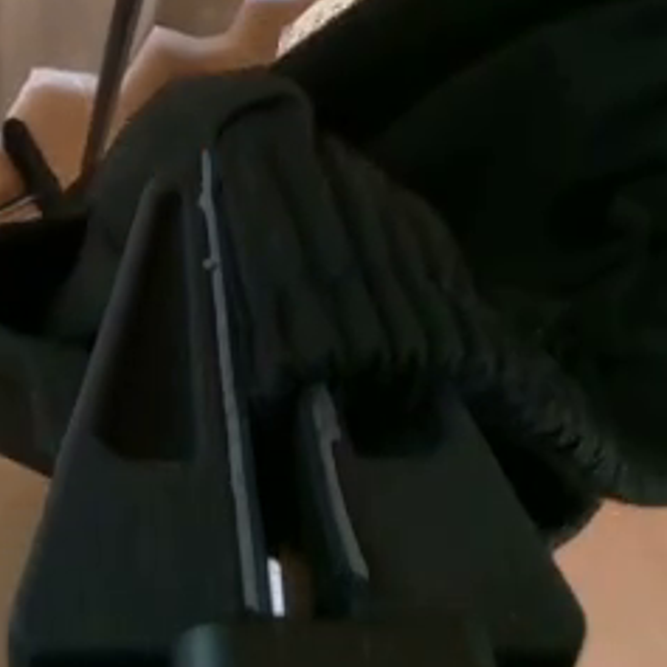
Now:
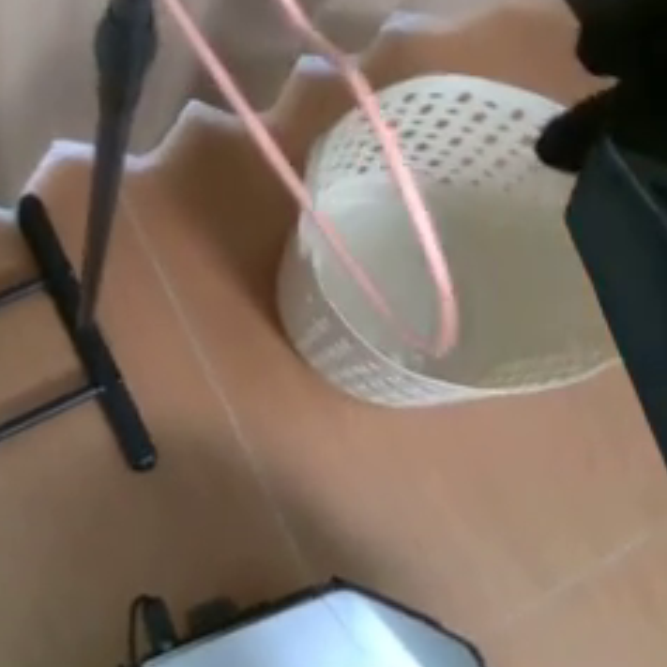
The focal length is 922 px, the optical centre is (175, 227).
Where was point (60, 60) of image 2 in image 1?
out of view
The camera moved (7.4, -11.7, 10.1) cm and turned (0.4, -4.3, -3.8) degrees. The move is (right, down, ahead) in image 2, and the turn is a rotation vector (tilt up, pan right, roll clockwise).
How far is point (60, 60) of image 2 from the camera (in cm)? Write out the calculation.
In image 1: out of view, so can't triangulate
Estimated depth: about 102.9 cm
